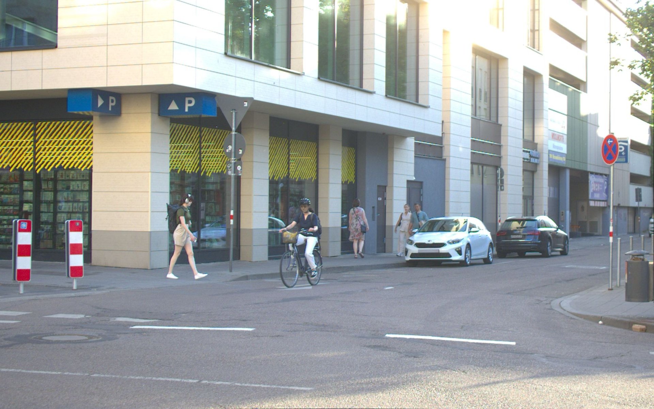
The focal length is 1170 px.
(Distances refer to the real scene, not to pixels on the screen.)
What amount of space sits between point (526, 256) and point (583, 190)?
37.1m

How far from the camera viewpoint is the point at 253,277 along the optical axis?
25.7 metres

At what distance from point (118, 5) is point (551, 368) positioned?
1502 cm

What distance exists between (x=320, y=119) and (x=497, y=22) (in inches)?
951

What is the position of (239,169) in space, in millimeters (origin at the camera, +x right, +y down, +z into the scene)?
(-1847, -660, 25372)

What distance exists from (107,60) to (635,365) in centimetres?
1481

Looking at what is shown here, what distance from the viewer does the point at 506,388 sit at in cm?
1035

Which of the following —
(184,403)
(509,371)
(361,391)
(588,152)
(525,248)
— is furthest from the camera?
(588,152)

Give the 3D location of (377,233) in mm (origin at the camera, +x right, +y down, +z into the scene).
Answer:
(1556, 958, 34279)

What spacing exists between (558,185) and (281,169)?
29983 millimetres

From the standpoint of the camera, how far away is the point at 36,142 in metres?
27.1

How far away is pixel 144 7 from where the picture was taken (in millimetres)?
23967

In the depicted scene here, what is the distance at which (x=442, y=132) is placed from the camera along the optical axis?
38.3 meters

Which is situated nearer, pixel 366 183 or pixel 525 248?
pixel 366 183

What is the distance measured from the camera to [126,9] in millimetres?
24148

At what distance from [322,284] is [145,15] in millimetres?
6565

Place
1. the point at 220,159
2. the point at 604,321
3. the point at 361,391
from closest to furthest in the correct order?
the point at 361,391, the point at 604,321, the point at 220,159

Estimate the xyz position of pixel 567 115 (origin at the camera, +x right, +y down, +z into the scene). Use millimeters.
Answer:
(12762, -4449, 61442)

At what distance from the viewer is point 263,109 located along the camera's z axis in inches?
1004

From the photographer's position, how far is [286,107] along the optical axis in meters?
27.8

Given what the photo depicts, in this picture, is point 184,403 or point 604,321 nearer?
point 184,403

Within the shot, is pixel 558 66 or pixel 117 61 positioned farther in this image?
pixel 558 66

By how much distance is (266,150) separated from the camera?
2985 cm
